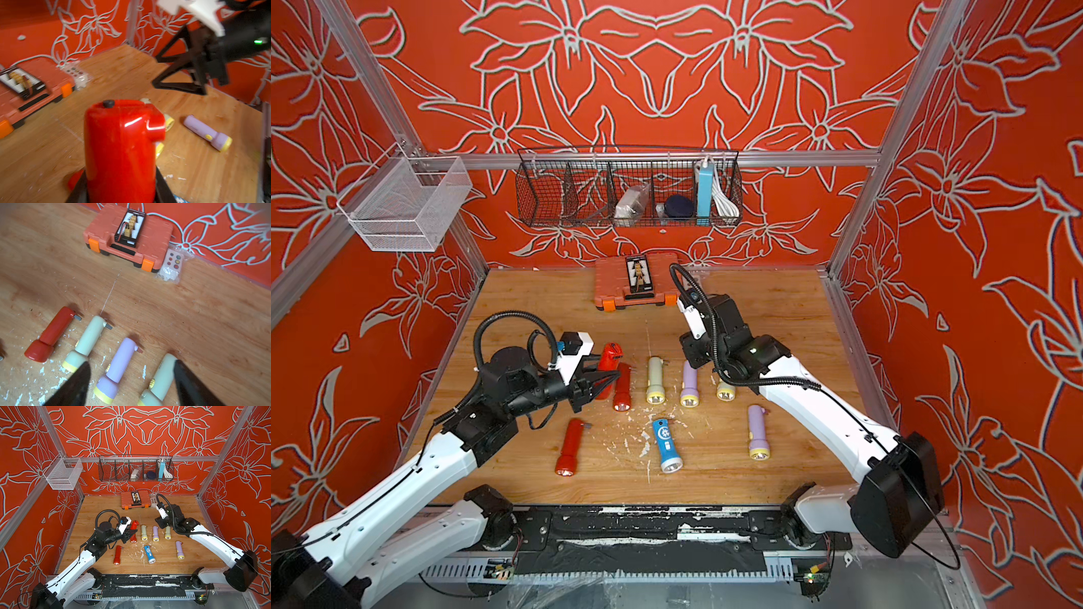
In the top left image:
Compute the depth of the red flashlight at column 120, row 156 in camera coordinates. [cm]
5.9cm
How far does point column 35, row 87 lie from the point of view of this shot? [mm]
341mm
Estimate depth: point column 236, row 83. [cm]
67.3cm
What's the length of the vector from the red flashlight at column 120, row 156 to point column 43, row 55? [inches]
23.0in
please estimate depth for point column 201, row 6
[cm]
14.4cm
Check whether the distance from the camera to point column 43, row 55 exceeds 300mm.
yes
